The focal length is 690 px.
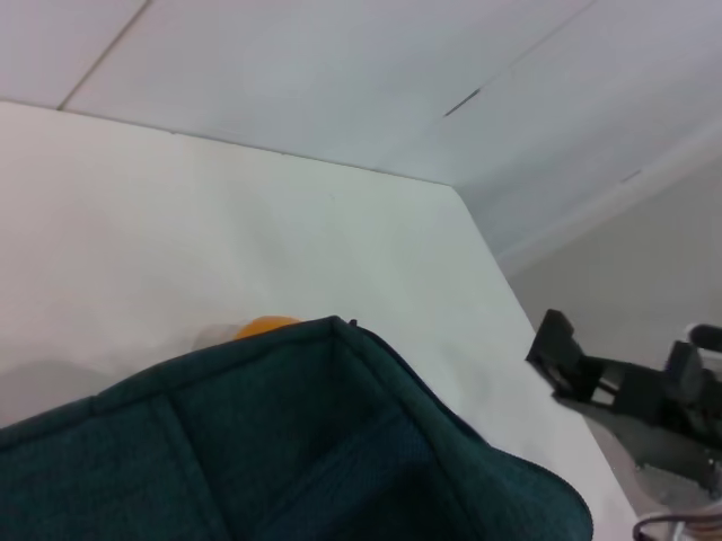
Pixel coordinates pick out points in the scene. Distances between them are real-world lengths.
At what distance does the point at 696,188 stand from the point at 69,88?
1383mm

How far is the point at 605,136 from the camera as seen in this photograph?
1.004m

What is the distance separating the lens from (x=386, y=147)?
0.728 m

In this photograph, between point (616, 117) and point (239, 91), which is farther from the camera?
point (616, 117)

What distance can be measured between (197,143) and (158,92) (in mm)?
77

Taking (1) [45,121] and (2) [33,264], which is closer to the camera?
(2) [33,264]

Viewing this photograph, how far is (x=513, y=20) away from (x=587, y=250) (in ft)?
3.595

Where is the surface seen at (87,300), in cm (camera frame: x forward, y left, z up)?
(39.9, 15.4, -1.5)

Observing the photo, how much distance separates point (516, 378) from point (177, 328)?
47.2cm

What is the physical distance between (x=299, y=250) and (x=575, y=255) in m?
1.166

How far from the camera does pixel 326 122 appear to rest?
622mm

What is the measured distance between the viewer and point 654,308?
1.545 metres

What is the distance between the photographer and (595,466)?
0.837 m

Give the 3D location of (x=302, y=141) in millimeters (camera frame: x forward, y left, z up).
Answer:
(637, 48, 123)

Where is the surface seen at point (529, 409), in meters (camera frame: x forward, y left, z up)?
(0.779, -0.198, -0.153)

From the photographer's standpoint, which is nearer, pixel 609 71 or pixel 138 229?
pixel 138 229

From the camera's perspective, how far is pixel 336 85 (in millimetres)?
568

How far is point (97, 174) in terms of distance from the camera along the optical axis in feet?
1.492

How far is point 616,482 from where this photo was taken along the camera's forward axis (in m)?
0.859

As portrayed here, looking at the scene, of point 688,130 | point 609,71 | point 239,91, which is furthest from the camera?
point 688,130

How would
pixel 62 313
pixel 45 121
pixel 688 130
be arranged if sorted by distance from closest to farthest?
pixel 62 313 < pixel 45 121 < pixel 688 130

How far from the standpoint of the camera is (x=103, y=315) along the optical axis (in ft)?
1.320

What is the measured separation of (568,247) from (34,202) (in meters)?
1.392
